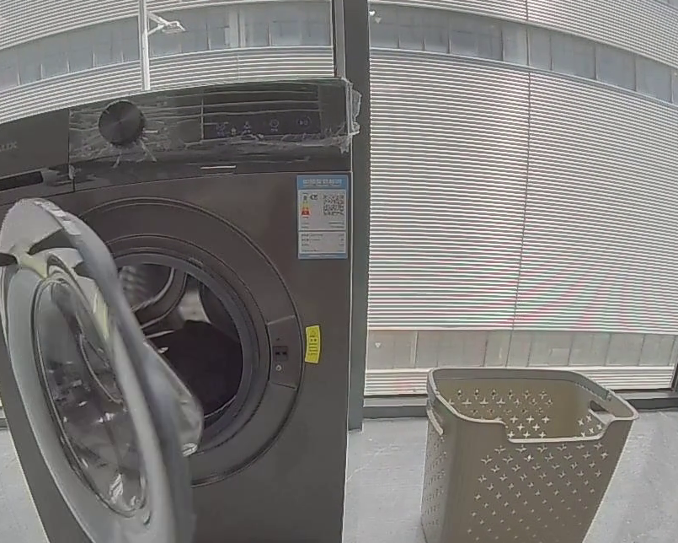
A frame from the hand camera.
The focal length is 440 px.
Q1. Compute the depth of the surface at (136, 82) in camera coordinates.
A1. About 1.3 m from the camera.

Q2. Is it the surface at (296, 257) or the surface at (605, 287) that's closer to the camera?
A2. The surface at (296, 257) is nearer.

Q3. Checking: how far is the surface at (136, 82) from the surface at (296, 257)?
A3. Just about 1.0 m.

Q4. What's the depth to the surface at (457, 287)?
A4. Roughly 1.5 m.

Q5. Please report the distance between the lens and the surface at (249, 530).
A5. That's 0.7 m.

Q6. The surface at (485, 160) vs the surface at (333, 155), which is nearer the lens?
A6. Should be the surface at (333, 155).

